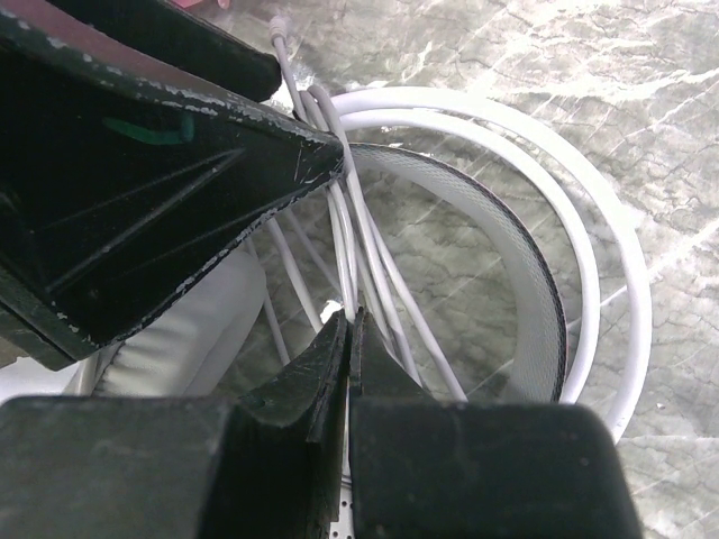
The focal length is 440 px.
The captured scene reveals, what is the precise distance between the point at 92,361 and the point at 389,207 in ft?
0.41

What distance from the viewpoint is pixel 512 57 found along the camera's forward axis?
180mm

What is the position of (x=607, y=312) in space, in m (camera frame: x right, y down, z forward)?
(0.099, 0.019, 0.182)

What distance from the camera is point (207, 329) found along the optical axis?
136 millimetres

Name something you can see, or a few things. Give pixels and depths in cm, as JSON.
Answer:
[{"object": "earcup cushion", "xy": [180, 337], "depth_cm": 12.6}, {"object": "white headband", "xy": [607, 224], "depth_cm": 17.9}]

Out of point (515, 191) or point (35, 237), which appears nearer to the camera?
point (35, 237)

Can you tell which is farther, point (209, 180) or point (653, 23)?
point (653, 23)

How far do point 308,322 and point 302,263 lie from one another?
0.03m

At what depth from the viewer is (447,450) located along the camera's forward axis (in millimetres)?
31

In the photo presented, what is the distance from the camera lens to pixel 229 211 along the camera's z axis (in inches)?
4.34

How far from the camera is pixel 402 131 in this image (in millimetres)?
190

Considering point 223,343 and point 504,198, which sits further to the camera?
point 504,198

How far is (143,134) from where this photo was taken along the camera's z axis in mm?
84

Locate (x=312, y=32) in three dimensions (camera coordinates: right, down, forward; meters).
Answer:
(-0.024, -0.104, 0.193)

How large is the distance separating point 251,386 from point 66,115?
16.4cm

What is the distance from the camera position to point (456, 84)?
18.5cm

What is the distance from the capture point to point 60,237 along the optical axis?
8.3 cm

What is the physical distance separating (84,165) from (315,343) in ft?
0.21
